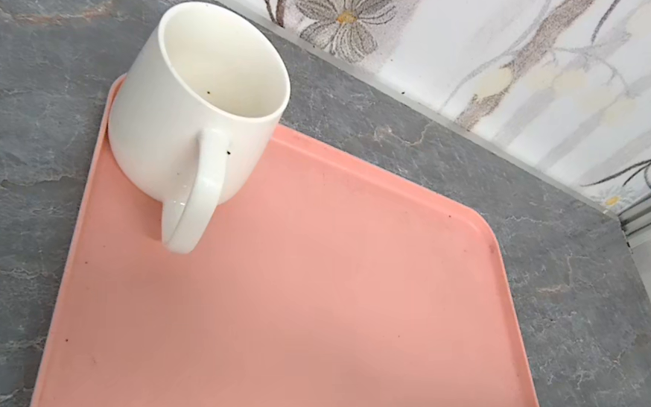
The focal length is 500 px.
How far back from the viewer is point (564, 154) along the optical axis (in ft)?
2.353

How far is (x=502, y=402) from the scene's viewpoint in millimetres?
411

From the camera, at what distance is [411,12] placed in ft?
1.748

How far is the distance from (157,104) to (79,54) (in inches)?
4.54

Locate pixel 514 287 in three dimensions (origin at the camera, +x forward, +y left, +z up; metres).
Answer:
(0.510, -0.194, -0.081)

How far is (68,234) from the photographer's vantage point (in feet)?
0.914

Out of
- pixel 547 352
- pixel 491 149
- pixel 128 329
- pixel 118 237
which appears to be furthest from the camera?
pixel 491 149

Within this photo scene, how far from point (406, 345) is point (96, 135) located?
0.852ft

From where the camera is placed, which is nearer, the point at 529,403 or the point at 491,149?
the point at 529,403

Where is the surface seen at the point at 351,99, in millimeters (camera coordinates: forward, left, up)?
(504, -27, 96)

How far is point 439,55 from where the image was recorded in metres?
0.575

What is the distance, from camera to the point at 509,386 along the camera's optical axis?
1.396ft

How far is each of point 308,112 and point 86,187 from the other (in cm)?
22.0

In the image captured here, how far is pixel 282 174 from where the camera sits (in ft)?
1.283

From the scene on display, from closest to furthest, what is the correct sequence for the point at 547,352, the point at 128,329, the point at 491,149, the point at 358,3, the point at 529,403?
the point at 128,329 → the point at 529,403 → the point at 547,352 → the point at 358,3 → the point at 491,149

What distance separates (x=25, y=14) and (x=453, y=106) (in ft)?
1.540

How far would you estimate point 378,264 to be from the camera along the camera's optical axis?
0.405 meters

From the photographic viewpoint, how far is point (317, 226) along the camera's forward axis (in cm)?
38.6

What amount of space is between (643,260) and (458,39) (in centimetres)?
50.6

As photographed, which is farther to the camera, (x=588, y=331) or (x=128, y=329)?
(x=588, y=331)

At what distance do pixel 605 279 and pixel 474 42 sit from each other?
0.335m

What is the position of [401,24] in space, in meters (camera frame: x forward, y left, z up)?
(0.544, -0.083, 0.178)

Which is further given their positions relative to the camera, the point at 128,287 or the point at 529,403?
the point at 529,403
